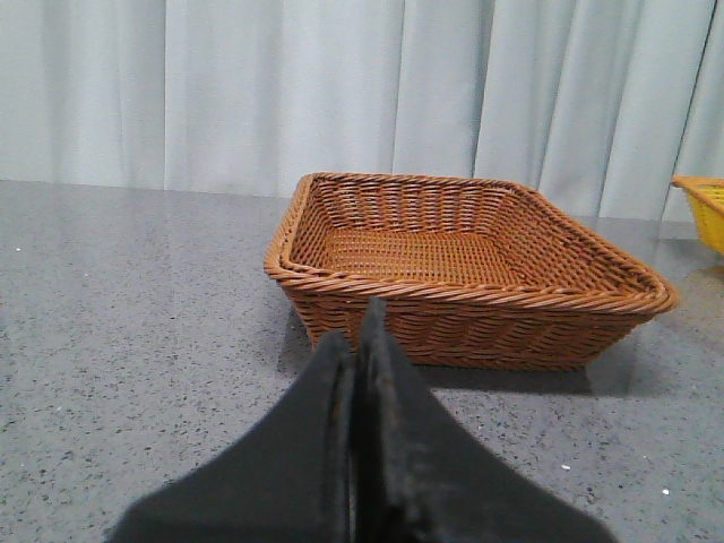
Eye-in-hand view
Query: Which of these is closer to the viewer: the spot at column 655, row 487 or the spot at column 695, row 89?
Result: The spot at column 655, row 487.
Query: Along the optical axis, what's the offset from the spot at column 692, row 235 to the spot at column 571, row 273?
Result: -31.5cm, approximately.
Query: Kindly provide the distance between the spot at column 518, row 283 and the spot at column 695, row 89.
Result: Roughly 49.6cm.
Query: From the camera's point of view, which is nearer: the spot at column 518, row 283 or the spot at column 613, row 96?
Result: The spot at column 518, row 283 is in front.
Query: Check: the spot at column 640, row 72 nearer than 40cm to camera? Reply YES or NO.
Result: NO
